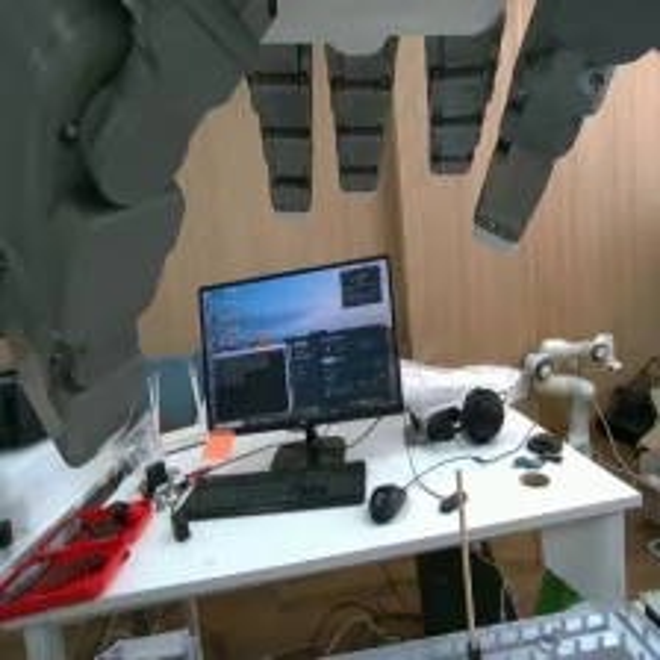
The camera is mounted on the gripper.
1. What's the camera depth reading for pixel (187, 201)? Give it in cm.
Approximately 275 cm
2. Camera-to-pixel (381, 449) range? Give it in cm.
Approximately 112 cm
3. Let me know the depth of pixel (396, 134). Give it in cm.
Approximately 262 cm
4. Work out which of pixel (240, 310) and pixel (411, 72) is closer to the camera.
Pixel (240, 310)
5. From where this photo was taken, how far away is pixel (310, 587)? Give it in cm.
Approximately 194 cm
6. What distance separates pixel (240, 310) from pixel (449, 284)? Give it in cm.
Approximately 184 cm
7. Say the depth of pixel (449, 284). Give it in cm.
Approximately 265 cm
